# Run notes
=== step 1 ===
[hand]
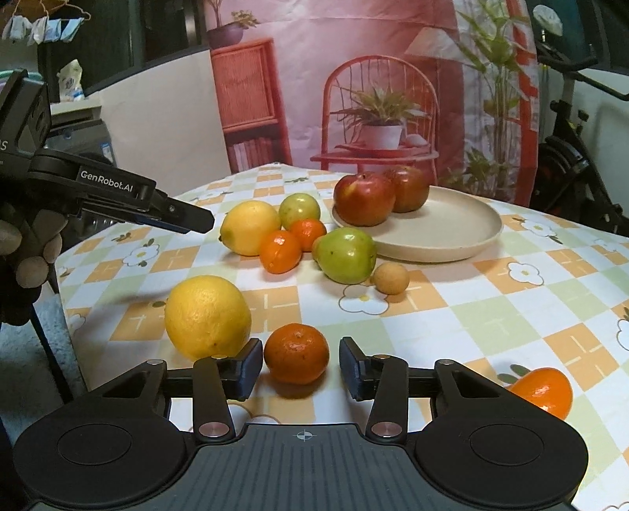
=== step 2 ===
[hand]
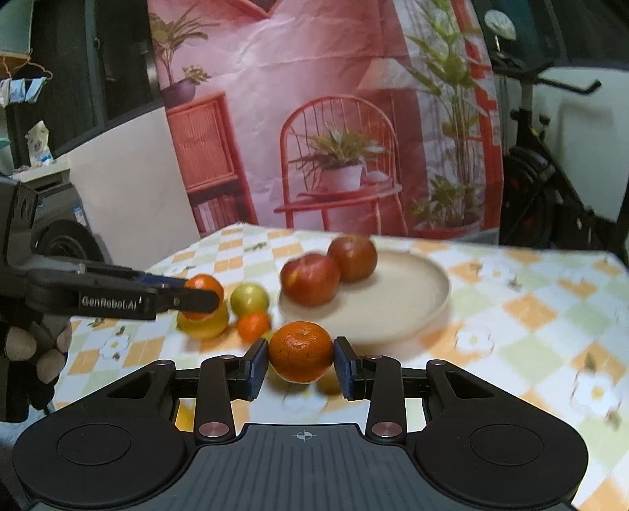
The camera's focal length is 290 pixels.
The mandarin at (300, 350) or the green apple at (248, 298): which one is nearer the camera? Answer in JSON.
{"estimate": "mandarin"}
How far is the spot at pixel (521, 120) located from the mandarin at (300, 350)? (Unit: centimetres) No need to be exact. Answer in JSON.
{"estimate_cm": 133}
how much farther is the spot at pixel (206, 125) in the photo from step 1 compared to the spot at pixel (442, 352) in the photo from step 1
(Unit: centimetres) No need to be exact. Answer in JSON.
{"estimate_cm": 94}
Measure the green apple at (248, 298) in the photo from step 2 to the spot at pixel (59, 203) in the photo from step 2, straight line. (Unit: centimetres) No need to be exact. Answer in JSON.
{"estimate_cm": 122}
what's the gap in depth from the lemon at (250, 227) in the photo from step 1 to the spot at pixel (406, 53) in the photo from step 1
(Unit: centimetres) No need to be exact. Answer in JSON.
{"estimate_cm": 44}
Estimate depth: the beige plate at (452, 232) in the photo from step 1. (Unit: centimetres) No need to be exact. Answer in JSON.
{"estimate_cm": 29}
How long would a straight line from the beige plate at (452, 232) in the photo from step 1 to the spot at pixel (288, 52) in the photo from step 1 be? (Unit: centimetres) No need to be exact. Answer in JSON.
{"estimate_cm": 80}
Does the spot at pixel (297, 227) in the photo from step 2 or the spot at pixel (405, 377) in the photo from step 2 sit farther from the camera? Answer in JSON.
{"estimate": "spot at pixel (297, 227) in the photo from step 2"}
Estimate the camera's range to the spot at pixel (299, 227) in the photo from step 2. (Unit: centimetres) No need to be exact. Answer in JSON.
{"estimate_cm": 100}
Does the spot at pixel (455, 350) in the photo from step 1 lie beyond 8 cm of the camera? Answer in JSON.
{"estimate": true}
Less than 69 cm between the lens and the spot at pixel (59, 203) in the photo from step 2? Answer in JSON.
{"estimate": false}
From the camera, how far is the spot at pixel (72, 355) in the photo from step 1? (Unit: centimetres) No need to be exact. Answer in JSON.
{"estimate_cm": 19}
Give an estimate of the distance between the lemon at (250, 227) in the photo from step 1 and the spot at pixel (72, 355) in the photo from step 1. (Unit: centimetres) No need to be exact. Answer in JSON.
{"estimate_cm": 20}
